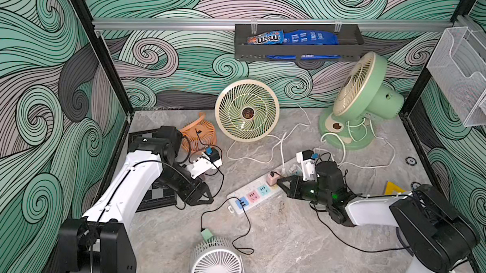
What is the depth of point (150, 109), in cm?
126.3
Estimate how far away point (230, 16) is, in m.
0.976
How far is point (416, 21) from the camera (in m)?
0.973
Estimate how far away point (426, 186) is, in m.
0.539
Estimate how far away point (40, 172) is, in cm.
76.8
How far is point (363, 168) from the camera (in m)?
1.048
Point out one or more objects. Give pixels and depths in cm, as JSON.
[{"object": "green pedestal desk fan", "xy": [365, 94], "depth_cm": 87.1}, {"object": "white small desk fan", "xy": [217, 269], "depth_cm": 73.4}, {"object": "blue candy packet", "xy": [291, 38], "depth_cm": 94.3}, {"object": "round green cream fan", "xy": [246, 110], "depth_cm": 103.2}]
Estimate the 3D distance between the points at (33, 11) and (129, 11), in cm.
27.7
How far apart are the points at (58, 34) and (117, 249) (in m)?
0.719
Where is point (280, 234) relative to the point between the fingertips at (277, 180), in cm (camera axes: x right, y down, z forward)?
0.8, 15.9, -2.7
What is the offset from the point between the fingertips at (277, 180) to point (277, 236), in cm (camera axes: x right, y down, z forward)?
-0.1, 16.2, -3.1
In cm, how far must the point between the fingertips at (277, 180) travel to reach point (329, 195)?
21.5
